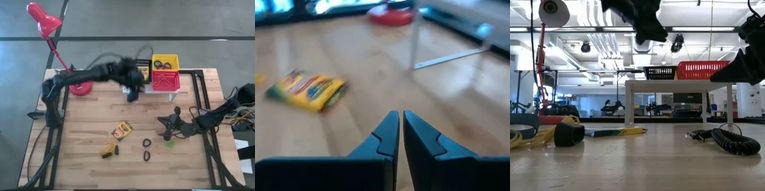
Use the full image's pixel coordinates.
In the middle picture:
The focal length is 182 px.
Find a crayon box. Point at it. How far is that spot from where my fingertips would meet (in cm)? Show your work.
Where the fingertips would meet: at (404, 121), depth ≈ 10.9 cm
Crayon box: at (308, 90), depth ≈ 27.9 cm
Ahead = object depth − fingertip depth = 27.9 − 10.9 = 17.0 cm
Right of the fingertips ≈ -13.2 cm
Down from the fingertips ≈ -1.8 cm
Distance = √(ahead² + right² + down²) = √(17.0² + (-13.2)² + (-1.8)²) = 21.6 cm
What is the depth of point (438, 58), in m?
0.40
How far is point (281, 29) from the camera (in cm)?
51.4
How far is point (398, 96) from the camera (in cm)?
29.1
